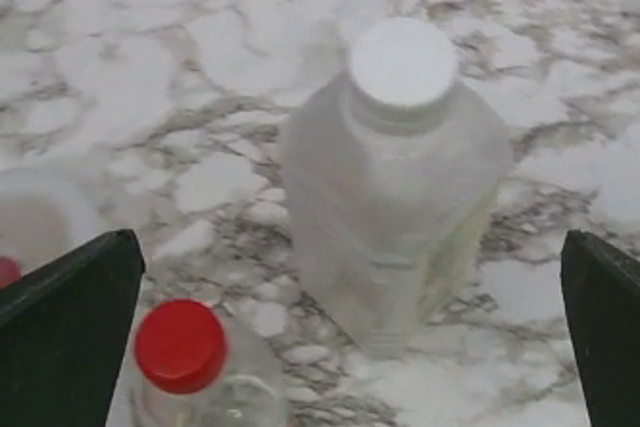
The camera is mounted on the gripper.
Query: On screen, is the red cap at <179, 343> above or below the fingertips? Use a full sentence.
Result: In the picture, the red cap at <179, 343> is below the fingertips.
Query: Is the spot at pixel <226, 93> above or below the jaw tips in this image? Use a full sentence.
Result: The spot at pixel <226, 93> appears above the jaw tips in the image.
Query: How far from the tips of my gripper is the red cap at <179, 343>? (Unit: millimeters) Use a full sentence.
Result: The red cap at <179, 343> lies roughly 135 millimeters from the fingertips.
